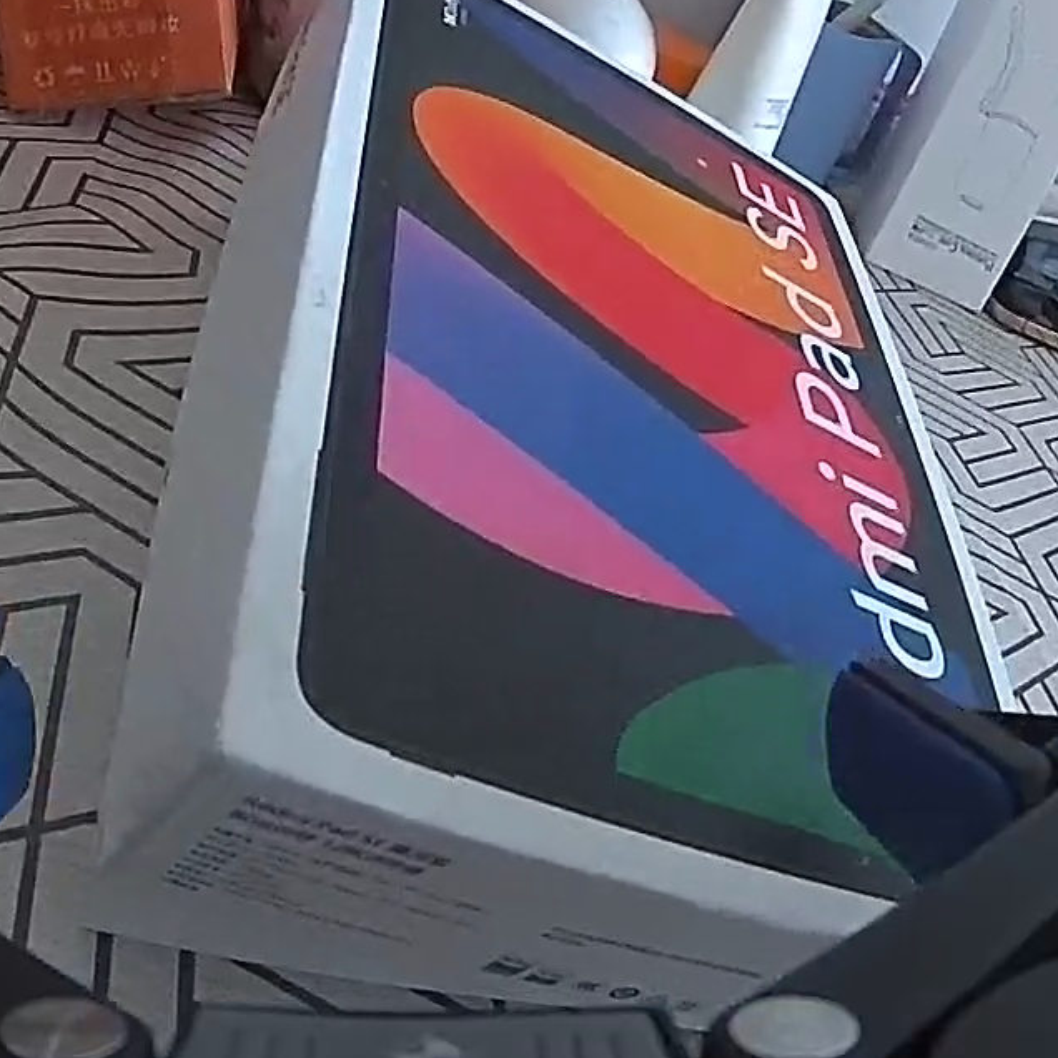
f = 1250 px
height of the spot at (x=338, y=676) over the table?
0.092m

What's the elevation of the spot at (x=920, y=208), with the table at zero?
0.037m

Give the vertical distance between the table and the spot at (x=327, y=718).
0.091m

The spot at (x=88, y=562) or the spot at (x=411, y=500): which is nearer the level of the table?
The spot at (x=88, y=562)

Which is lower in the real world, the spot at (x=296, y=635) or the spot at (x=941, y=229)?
The spot at (x=941, y=229)

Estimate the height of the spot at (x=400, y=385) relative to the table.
0.099m

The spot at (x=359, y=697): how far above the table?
0.092m

